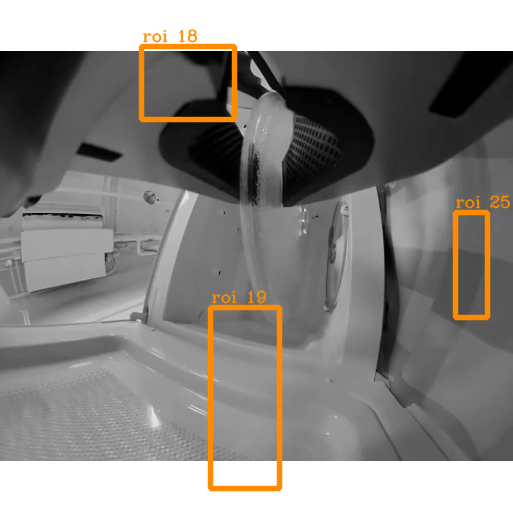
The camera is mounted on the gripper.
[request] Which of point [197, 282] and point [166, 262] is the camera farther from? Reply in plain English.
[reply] Point [197, 282] is deeper.
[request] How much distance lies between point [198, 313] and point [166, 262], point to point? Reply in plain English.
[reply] Roughly 85 mm.
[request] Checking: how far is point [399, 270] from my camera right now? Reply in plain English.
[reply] Depth: 99 mm.
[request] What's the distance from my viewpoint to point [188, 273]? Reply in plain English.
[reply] Looks like 190 mm.
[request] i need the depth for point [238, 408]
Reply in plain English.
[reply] 54 mm from the camera.
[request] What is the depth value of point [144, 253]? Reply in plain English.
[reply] It's roughly 1858 mm from the lens.
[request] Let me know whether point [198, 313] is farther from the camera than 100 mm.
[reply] yep
